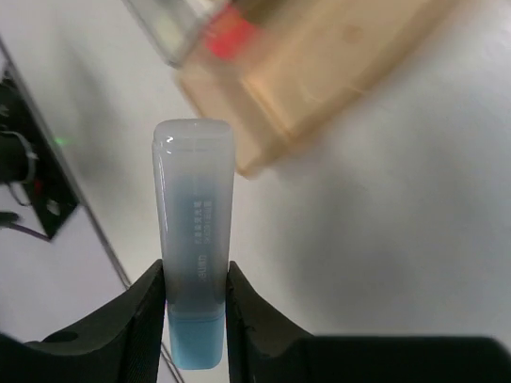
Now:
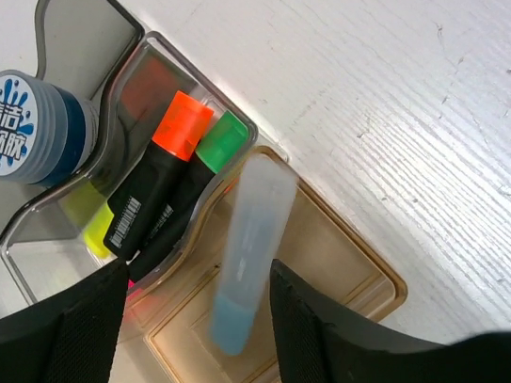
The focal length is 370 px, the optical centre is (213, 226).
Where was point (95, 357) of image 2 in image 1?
on the gripper
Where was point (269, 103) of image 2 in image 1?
out of view
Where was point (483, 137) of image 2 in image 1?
out of view
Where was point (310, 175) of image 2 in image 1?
out of view
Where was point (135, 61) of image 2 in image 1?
out of view
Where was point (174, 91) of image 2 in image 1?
out of view
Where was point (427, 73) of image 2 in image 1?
out of view
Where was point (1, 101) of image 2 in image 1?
out of view
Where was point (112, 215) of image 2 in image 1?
out of view
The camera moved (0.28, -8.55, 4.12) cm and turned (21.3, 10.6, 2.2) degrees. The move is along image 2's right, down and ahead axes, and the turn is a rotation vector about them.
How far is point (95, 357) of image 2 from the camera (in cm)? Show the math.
In image 1: it moves with the camera, so can't triangulate
Estimated depth: about 11.0 cm
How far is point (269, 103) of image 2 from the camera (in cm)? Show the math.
In image 1: out of view, so can't triangulate
Estimated depth: about 21.4 cm
